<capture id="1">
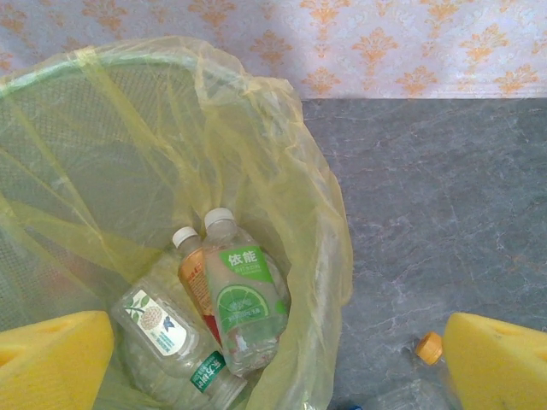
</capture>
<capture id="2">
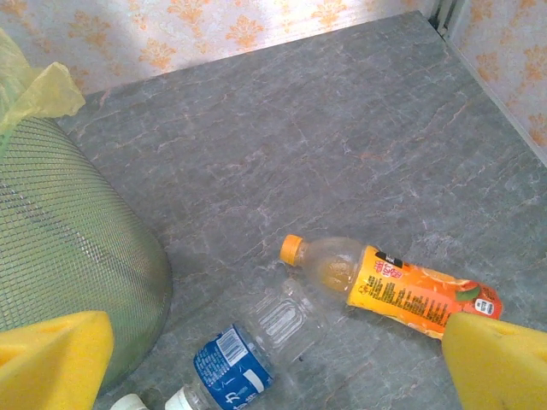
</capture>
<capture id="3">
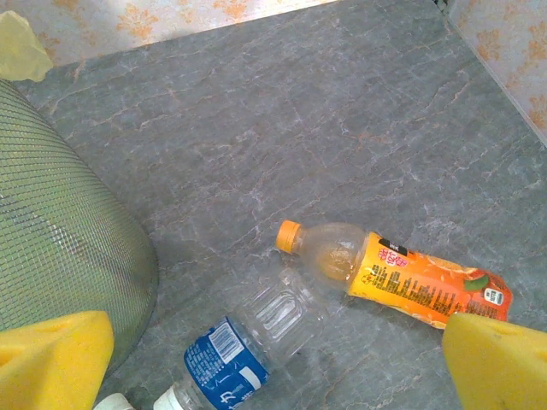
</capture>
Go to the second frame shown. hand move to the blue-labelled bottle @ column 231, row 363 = 3.9 centimeters to the left, 17.4 centimeters down and 12.5 centimeters forward.
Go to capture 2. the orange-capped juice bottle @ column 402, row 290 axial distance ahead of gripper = 16.7 centimeters.
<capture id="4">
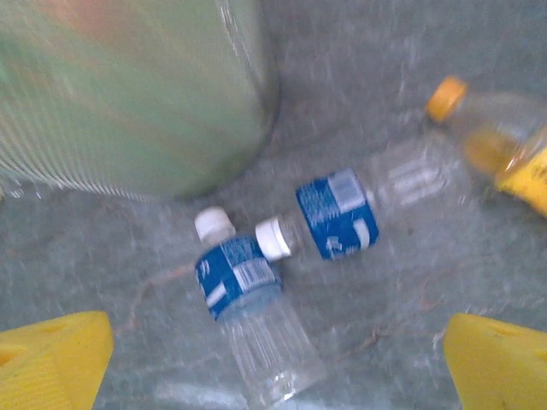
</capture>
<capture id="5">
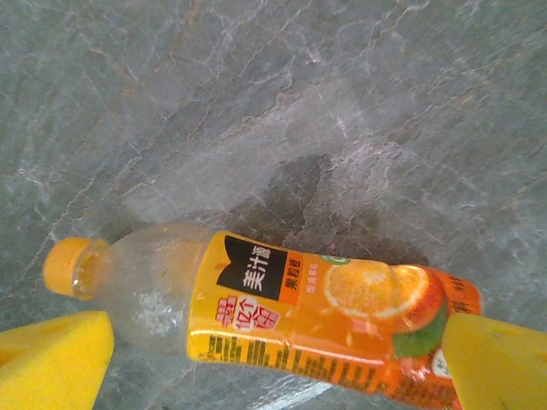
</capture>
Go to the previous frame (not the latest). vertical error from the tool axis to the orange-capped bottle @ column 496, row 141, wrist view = 0.8 centimeters up.
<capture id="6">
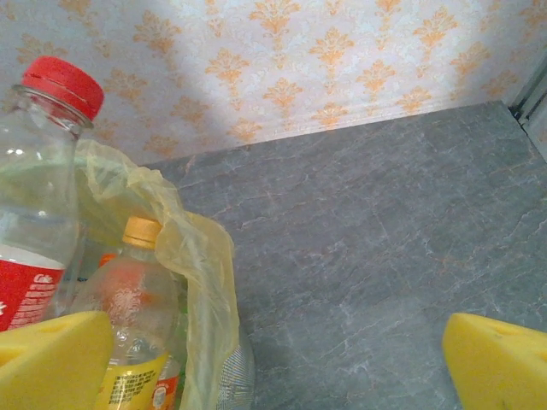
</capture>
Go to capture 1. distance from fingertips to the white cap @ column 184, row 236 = 33.0 centimeters.
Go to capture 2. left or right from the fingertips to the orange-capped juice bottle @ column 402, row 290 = Right.
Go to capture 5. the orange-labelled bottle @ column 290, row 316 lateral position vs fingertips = 0.5 centimeters to the right.
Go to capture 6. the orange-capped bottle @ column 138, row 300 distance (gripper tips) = 14.1 centimeters.
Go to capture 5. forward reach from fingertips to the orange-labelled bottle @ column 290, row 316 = 3.6 centimeters.
